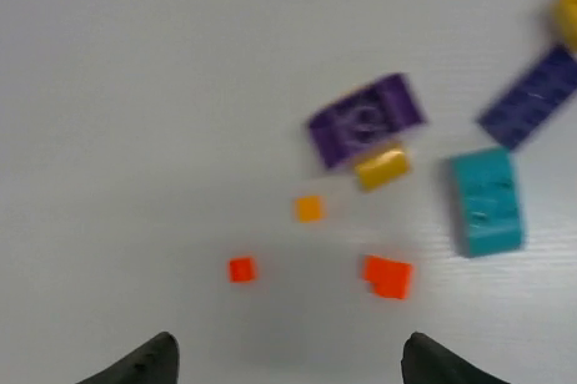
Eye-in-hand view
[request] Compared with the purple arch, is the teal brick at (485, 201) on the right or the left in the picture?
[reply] right
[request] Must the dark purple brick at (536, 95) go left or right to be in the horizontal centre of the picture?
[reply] left
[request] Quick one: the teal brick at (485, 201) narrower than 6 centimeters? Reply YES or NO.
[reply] YES
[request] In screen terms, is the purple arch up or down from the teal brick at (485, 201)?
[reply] up
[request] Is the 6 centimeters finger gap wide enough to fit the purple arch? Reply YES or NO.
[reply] YES
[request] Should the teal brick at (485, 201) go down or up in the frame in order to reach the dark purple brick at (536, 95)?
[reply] up
